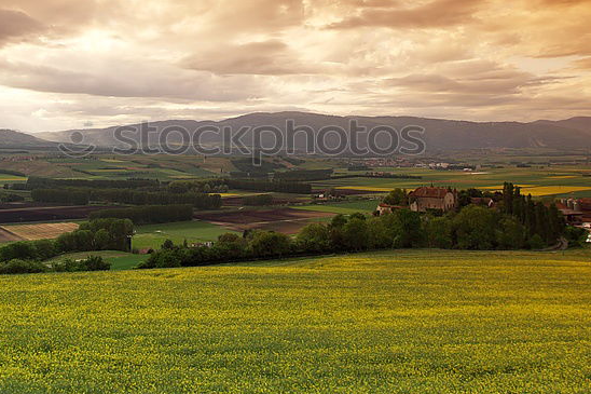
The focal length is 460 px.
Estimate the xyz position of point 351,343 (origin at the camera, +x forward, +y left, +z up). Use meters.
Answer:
(25.73, -2.66, -7.53)

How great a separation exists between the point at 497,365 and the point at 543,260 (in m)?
43.3

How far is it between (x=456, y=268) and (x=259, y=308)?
29.9m

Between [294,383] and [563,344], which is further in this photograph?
[563,344]

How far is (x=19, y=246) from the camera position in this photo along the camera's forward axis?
211ft

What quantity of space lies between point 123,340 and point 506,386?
17.8 metres

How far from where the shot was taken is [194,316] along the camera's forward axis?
97.5 ft

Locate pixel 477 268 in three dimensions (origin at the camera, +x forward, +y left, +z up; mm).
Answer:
(55396, -19559, -7613)

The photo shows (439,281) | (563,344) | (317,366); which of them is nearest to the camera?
(317,366)

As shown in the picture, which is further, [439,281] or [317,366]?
[439,281]

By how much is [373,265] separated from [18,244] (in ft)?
163

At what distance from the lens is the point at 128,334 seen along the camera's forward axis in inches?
998

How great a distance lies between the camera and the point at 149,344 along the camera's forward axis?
23722 mm

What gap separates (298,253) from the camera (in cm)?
6920

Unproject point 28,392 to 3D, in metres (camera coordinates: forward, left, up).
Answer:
(17.15, 10.01, -7.26)

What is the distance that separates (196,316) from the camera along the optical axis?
97.6 ft

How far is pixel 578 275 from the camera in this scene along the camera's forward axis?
51002 mm

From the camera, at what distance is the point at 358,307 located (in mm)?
35116

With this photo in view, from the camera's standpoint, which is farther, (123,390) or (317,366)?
(317,366)

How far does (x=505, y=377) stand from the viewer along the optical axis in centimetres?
2274

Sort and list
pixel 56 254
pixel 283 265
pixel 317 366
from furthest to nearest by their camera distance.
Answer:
pixel 56 254, pixel 283 265, pixel 317 366

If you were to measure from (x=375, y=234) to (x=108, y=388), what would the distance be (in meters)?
61.1

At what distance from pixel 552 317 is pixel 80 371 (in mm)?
28954
